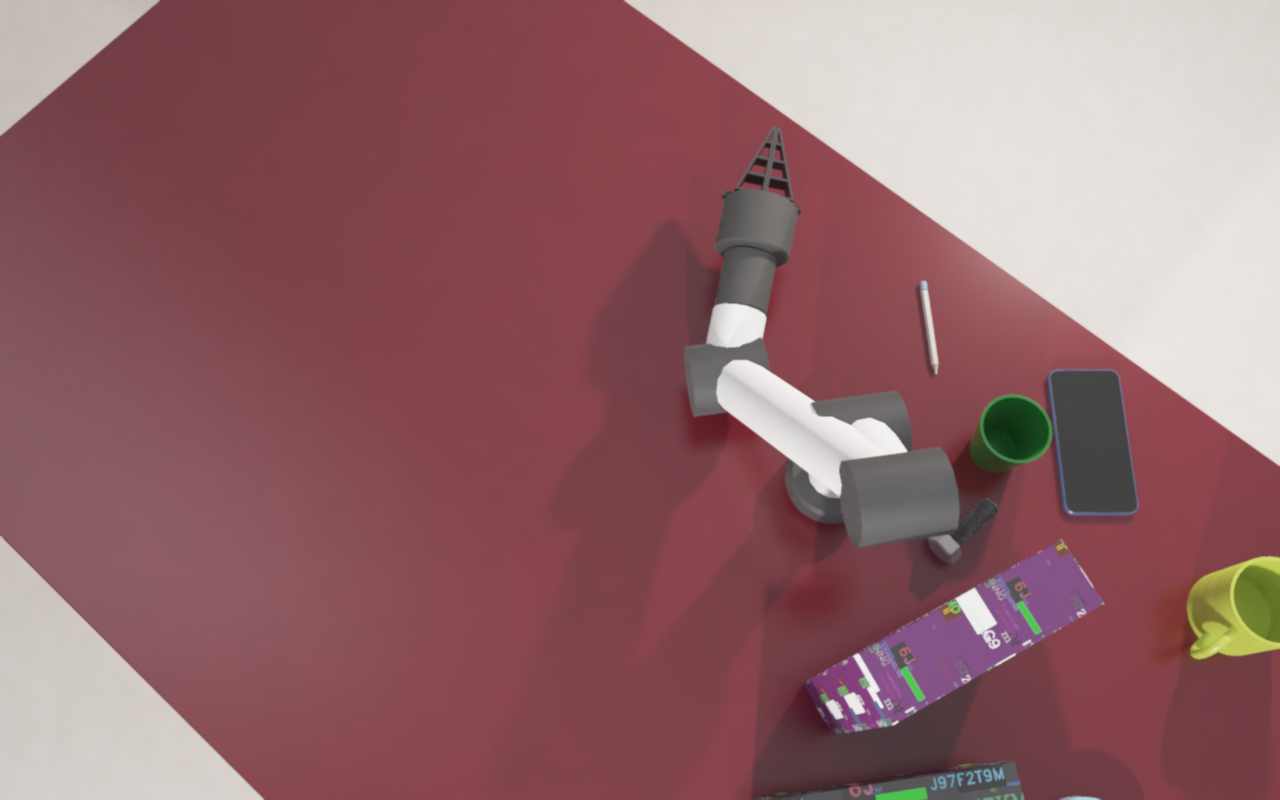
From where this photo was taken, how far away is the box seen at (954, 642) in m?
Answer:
Around 0.840 meters.
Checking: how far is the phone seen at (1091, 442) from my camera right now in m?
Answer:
Around 1.173 meters.
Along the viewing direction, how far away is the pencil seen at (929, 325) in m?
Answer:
Around 1.217 meters.
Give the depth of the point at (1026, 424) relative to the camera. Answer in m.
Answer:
Around 1.144 meters.
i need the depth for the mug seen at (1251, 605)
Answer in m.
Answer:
Around 1.122 meters.
